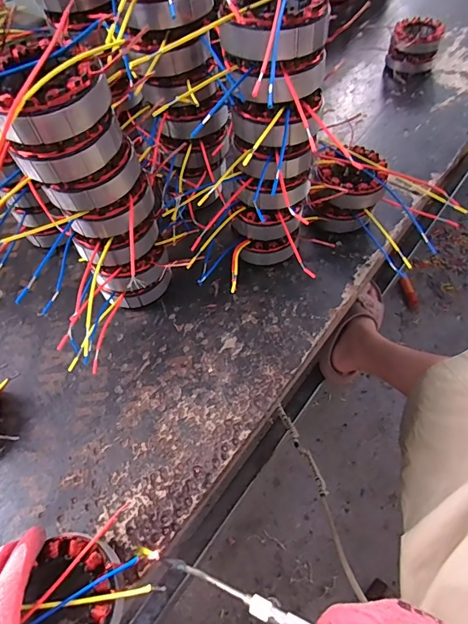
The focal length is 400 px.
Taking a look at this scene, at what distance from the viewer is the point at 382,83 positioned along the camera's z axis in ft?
2.347

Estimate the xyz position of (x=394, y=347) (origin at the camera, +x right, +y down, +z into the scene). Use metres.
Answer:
(0.280, 0.061, 0.694)

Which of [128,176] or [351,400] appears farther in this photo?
[351,400]

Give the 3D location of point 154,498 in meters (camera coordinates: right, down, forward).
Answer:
(-0.072, 0.169, 0.364)

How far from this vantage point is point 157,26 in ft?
1.189

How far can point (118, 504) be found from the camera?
362 mm

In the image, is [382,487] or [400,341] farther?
[400,341]

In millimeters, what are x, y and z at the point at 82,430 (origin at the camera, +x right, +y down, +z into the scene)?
(-153, 119, 401)

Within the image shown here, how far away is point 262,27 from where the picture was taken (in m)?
0.288

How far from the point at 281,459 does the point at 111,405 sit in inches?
23.03

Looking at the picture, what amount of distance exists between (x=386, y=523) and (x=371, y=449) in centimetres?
14.6

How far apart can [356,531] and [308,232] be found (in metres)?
0.643

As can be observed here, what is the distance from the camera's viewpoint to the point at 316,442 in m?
0.911

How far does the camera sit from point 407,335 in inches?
40.60

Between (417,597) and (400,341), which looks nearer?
(417,597)

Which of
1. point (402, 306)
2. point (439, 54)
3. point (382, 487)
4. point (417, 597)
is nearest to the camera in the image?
point (417, 597)

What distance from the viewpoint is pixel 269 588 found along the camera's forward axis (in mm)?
784

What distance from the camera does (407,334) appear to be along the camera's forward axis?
3.389ft

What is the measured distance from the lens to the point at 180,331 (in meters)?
0.458

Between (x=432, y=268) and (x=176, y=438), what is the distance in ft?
3.227

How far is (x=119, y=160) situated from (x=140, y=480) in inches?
11.39

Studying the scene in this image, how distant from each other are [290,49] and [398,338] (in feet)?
2.841

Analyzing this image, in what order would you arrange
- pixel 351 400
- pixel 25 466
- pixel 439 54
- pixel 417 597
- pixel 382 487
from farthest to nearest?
1. pixel 351 400
2. pixel 382 487
3. pixel 439 54
4. pixel 417 597
5. pixel 25 466
